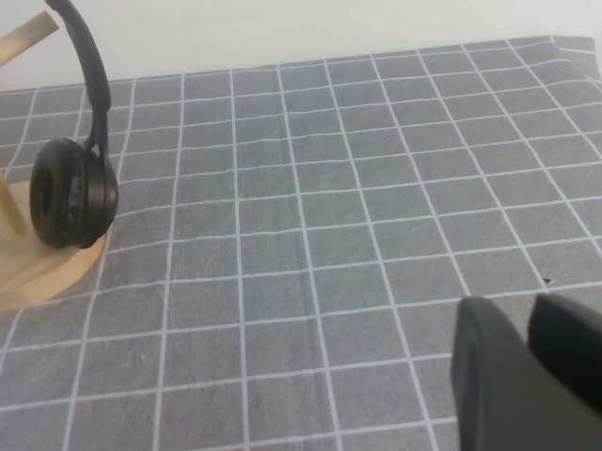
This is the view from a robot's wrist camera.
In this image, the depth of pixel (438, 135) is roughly 49.7 cm.
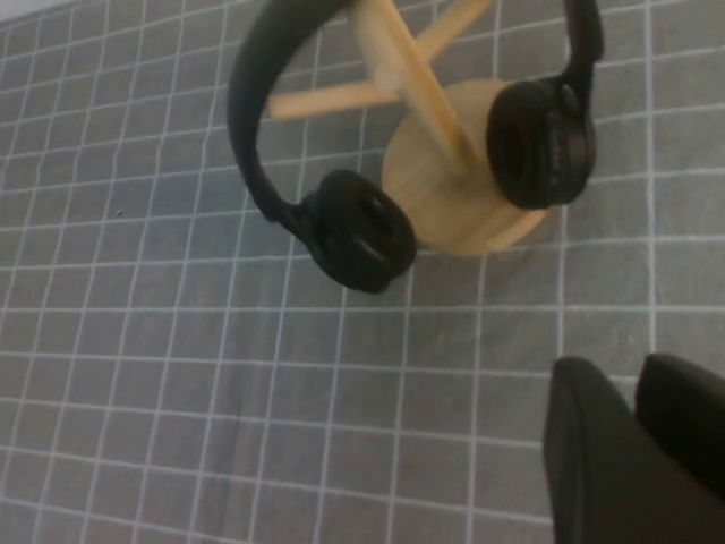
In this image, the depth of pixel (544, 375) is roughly 40.1 cm.
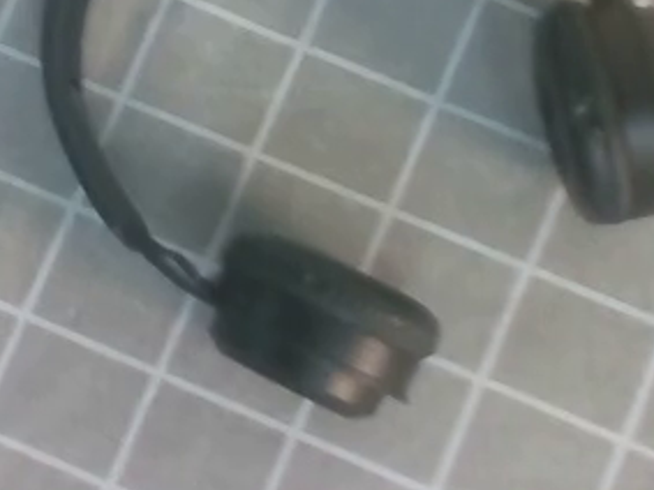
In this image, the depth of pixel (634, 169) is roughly 41.1 cm.
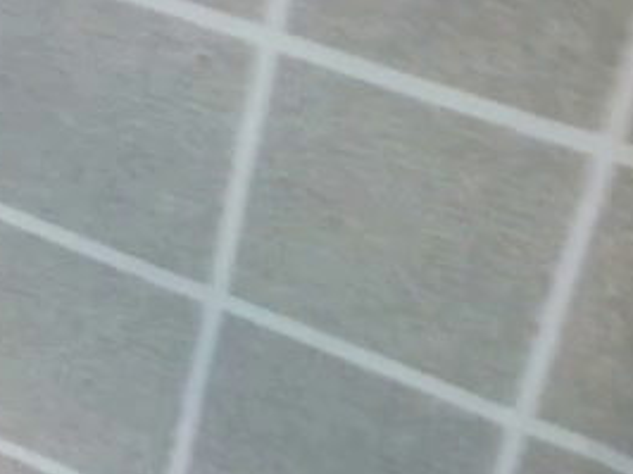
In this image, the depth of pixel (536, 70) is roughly 19.3 cm.
